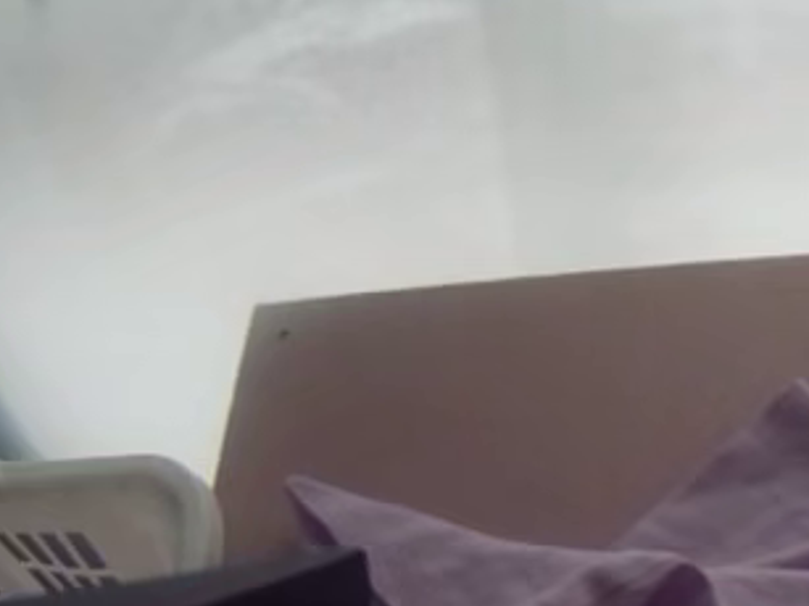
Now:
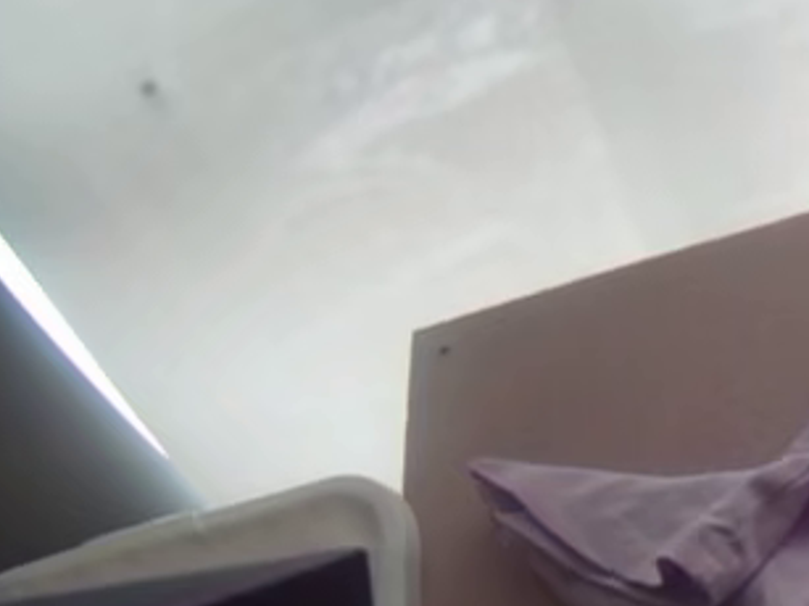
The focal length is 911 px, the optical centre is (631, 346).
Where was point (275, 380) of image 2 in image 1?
[110, 318]
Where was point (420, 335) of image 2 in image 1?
[262, 311]
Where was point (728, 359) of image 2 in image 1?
[583, 412]
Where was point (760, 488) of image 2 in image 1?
[595, 583]
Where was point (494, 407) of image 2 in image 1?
[326, 414]
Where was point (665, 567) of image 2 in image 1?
out of view
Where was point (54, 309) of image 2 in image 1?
out of view
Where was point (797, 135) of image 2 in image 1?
[700, 173]
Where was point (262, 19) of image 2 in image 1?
out of view
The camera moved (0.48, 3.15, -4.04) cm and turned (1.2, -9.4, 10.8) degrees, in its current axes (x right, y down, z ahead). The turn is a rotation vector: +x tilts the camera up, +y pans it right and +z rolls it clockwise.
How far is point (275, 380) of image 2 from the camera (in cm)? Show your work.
In image 1: (110, 318)
Lens distortion: too large to triangulate
Depth by eye ≈ 77.6 cm
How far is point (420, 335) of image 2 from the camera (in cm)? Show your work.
In image 1: (262, 311)
Lens distortion: too large to triangulate
Depth by eye ≈ 57.2 cm
